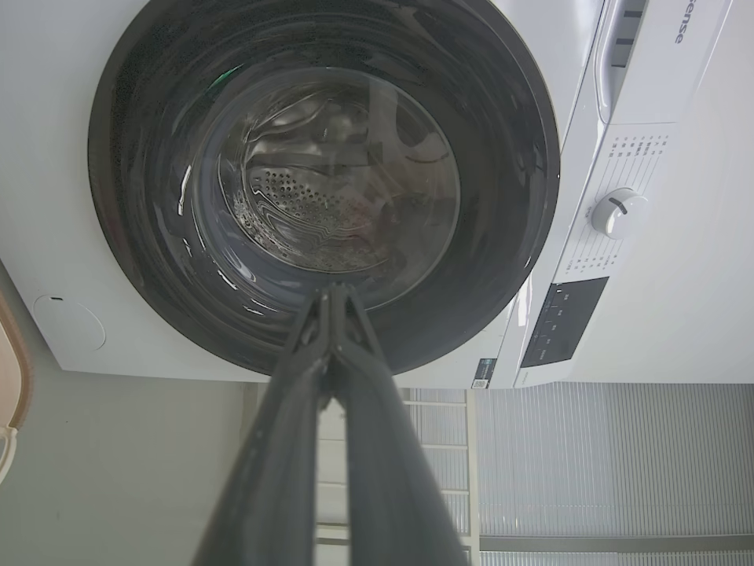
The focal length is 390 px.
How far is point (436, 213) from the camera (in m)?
0.466
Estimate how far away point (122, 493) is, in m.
0.863
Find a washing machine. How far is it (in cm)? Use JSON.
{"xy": [220, 154], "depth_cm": 47.1}
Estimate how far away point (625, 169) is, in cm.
42.0
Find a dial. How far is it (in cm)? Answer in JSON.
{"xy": [621, 209], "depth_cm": 43.1}
